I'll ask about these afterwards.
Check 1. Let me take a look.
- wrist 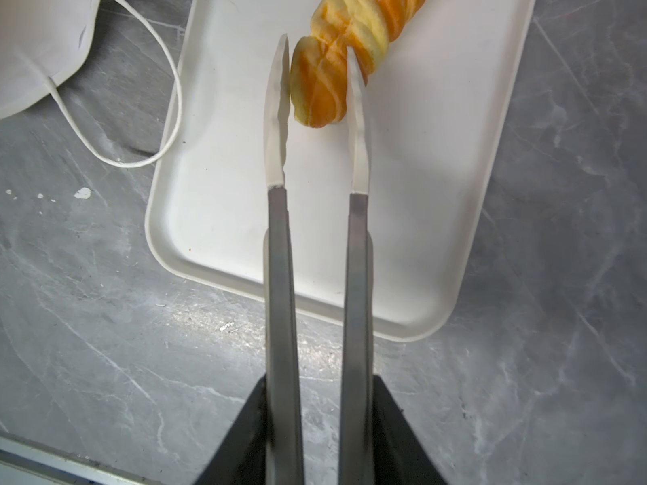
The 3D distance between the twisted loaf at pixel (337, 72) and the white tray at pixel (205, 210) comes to 13cm.
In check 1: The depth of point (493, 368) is 20cm.
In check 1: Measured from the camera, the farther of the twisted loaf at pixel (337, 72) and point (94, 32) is point (94, 32).
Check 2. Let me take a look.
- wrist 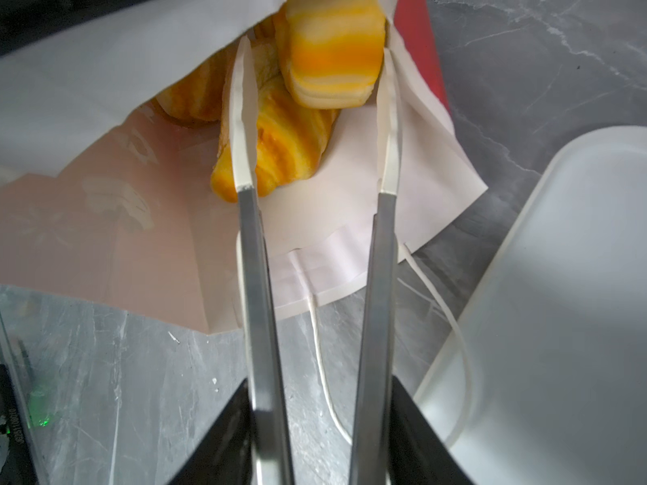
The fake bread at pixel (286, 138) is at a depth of 18cm.
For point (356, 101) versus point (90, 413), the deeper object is point (90, 413).
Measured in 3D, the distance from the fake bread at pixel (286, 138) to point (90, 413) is 31cm.
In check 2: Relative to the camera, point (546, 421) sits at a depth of 15cm.
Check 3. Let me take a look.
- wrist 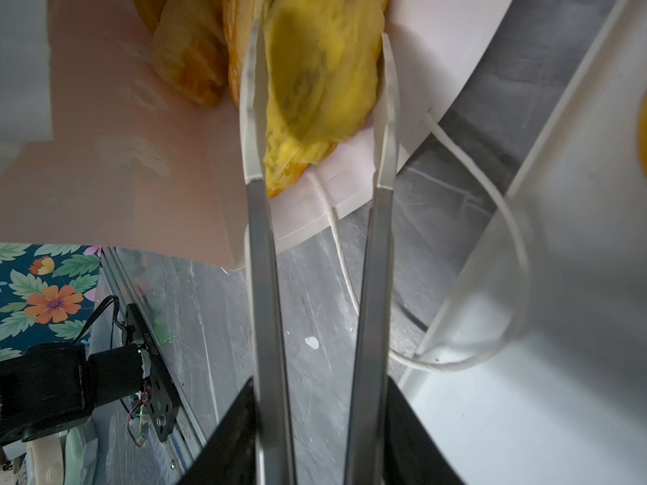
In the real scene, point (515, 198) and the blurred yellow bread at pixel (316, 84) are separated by 10cm, point to point.
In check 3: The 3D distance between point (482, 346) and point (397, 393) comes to 8cm.
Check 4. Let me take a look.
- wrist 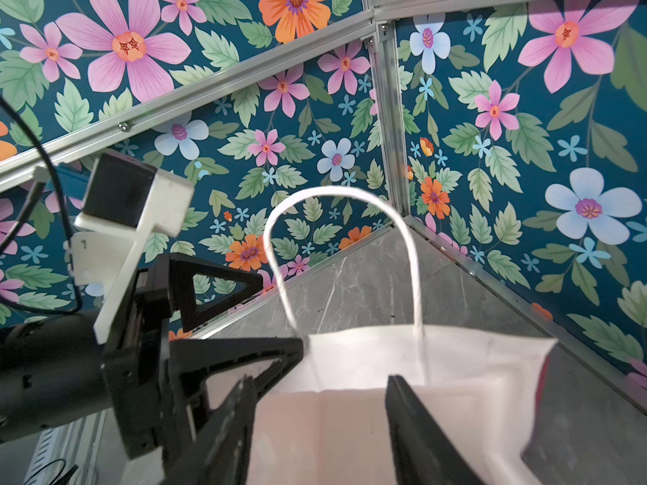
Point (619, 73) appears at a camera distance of 24cm.
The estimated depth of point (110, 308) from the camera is 15cm.
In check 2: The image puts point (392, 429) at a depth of 7cm.
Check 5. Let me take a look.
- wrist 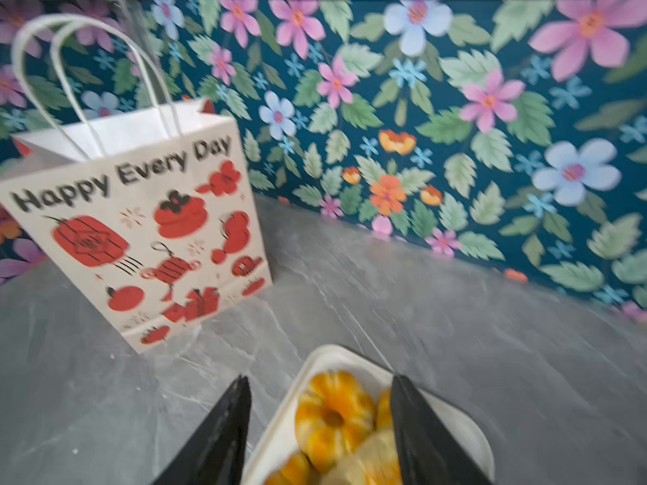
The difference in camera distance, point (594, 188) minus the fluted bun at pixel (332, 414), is 8cm.
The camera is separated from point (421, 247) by 55cm.
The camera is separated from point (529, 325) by 41cm.
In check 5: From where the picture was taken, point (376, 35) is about 40cm away.
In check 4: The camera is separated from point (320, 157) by 57cm.
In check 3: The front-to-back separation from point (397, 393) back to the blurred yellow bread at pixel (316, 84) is 6cm.
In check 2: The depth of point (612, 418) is 14cm.
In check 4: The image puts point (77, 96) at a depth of 37cm.
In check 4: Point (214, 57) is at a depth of 41cm.
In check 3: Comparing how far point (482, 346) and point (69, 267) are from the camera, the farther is point (69, 267).
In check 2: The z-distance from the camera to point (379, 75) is 14cm.
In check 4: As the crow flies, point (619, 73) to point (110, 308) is 43cm.
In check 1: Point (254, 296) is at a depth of 19cm.
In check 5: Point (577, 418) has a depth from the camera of 33cm.
